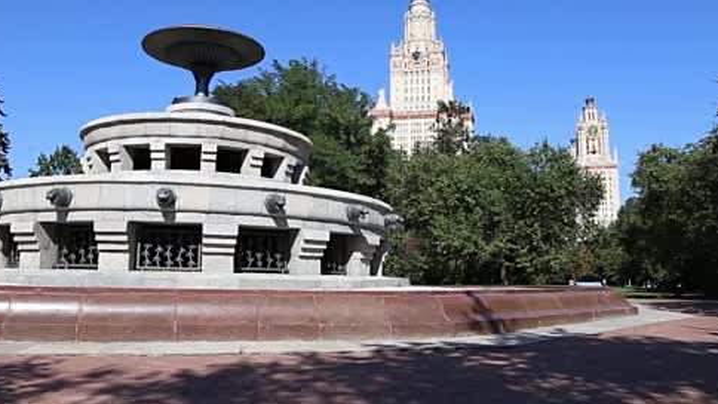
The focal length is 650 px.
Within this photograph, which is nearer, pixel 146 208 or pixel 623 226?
pixel 146 208

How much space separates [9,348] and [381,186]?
3747 cm

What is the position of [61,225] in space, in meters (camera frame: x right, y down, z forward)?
(-6.72, 0.52, 14.66)

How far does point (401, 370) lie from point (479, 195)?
114 ft

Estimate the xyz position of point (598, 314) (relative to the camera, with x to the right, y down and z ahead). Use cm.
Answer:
(613, 286, 1663)

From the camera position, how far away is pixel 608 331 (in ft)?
44.8

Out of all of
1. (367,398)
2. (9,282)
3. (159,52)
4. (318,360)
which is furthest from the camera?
(159,52)

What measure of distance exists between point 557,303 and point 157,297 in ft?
28.9

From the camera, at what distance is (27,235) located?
1433 cm

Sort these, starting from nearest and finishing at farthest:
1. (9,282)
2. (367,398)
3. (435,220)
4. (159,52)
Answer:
(367,398), (9,282), (159,52), (435,220)

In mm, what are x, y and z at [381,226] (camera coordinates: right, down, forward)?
(619, 655, 17448)

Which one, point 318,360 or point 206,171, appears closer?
point 318,360

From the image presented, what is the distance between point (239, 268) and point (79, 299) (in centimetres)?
513

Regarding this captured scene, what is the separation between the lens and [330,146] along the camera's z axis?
40.1 meters

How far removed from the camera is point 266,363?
825 centimetres

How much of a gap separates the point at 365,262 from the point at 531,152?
3138cm

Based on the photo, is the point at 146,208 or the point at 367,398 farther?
the point at 146,208

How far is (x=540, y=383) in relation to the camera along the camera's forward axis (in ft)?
24.4

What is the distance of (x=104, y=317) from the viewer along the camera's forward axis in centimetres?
941

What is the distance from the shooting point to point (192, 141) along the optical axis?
52.7 ft

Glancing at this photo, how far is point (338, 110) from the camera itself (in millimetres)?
42809

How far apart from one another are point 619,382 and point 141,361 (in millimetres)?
5782

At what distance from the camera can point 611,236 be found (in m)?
68.1
